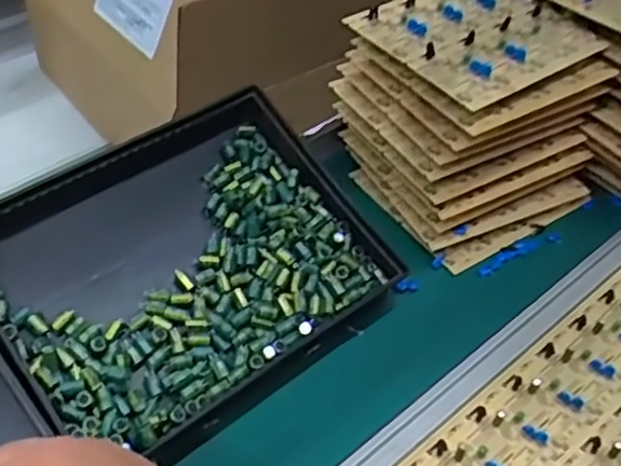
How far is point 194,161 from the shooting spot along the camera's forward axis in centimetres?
49.7

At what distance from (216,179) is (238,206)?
0.026 metres

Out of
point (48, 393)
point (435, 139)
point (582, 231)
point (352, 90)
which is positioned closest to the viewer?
point (48, 393)

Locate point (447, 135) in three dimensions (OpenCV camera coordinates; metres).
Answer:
(0.086, -0.061, 0.468)

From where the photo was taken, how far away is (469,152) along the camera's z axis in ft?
1.581

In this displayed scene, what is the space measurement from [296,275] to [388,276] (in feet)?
0.203

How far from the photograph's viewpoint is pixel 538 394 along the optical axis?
451 millimetres

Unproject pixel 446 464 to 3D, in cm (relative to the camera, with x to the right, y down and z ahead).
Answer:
(7.6, 13.0, 41.7)

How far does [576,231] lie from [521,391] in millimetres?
177

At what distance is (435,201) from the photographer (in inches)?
19.23

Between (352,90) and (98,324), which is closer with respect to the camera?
(98,324)

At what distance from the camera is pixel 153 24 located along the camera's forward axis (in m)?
0.627

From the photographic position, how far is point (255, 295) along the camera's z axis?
457 mm

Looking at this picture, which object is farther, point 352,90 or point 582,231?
point 582,231

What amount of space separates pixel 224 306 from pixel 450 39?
23.4cm

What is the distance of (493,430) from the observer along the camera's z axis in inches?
17.16

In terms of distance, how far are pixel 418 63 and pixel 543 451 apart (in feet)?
0.811

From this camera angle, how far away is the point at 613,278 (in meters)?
0.542

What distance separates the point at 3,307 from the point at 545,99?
0.353m

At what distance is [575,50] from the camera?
0.501 meters

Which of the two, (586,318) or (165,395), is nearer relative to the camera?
(165,395)

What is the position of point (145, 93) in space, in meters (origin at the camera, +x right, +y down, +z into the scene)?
(-0.148, -0.125, 0.658)

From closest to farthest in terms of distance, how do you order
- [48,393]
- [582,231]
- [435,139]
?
[48,393]
[435,139]
[582,231]
